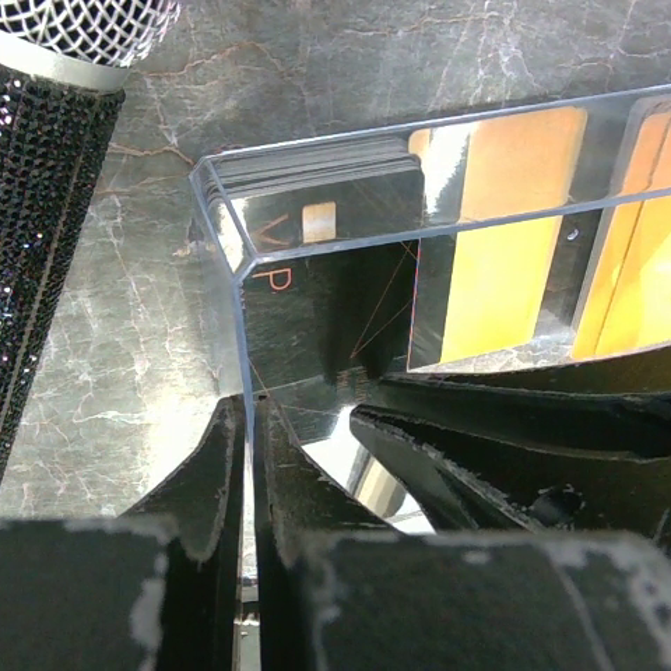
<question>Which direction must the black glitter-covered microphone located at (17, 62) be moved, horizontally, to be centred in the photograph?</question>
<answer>Right.</answer>
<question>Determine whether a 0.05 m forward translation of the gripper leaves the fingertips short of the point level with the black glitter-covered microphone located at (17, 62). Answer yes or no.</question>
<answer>No.</answer>
